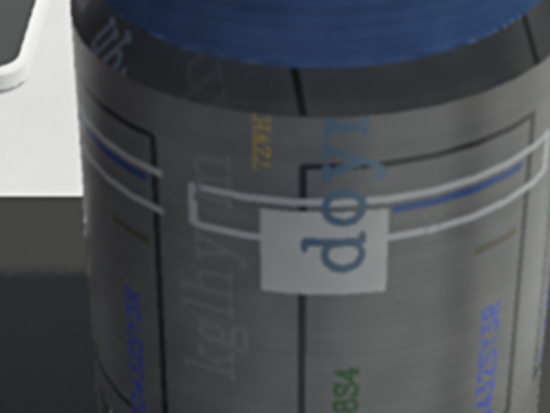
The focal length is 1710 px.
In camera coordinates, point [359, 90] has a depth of 239 mm.
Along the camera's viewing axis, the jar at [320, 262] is 252 mm out.
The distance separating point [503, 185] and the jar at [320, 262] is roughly 29 mm.
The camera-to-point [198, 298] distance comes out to 261 mm.
